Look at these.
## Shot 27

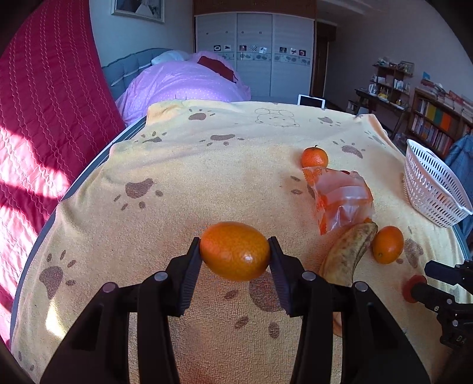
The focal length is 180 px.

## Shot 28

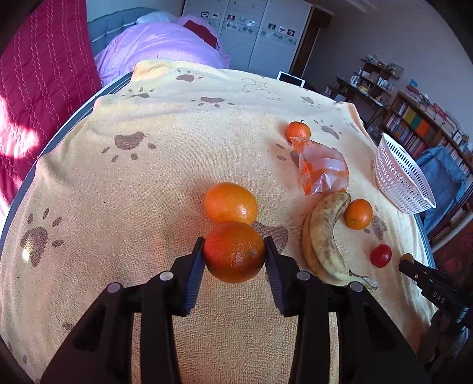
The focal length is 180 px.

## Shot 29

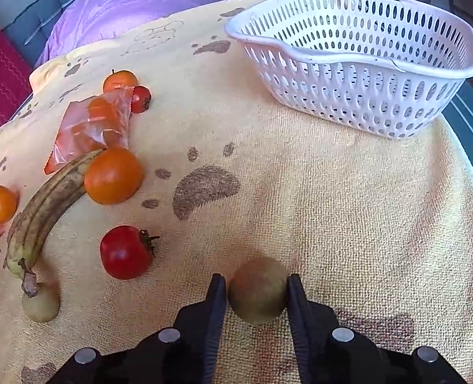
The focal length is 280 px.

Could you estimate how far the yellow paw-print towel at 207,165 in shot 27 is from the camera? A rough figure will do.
24cm.
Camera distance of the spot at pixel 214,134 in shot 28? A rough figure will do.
23cm.
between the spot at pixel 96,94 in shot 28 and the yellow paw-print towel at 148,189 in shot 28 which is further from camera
The spot at pixel 96,94 in shot 28.
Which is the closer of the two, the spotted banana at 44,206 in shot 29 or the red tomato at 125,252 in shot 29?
The red tomato.
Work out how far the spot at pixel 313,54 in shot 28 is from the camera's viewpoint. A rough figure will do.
372cm.
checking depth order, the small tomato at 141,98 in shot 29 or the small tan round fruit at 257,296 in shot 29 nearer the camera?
The small tan round fruit.
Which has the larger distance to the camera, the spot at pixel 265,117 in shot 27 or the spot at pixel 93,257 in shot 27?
The spot at pixel 265,117 in shot 27.
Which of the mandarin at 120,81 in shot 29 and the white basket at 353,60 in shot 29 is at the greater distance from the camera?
The mandarin.
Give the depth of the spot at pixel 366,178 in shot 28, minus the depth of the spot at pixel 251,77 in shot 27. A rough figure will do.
-282cm.
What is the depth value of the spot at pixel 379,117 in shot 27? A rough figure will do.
218cm.
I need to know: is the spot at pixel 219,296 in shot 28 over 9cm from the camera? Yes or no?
Yes.
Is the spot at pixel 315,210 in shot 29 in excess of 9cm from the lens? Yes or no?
Yes.
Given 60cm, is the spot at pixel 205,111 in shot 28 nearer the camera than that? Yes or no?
Yes.
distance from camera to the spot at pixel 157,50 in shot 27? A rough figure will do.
139cm.
